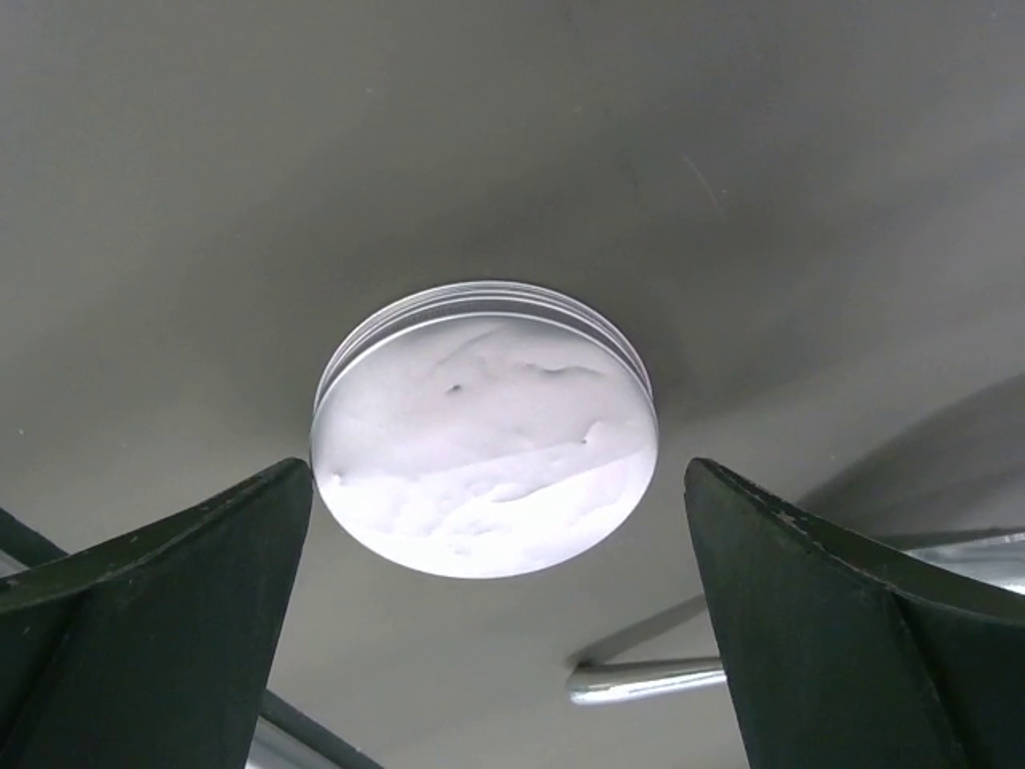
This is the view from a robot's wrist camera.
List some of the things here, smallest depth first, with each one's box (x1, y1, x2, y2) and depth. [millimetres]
1. white round container: [311, 282, 658, 578], 145 mm
2. silver metal rod: [565, 530, 1025, 705], 203 mm

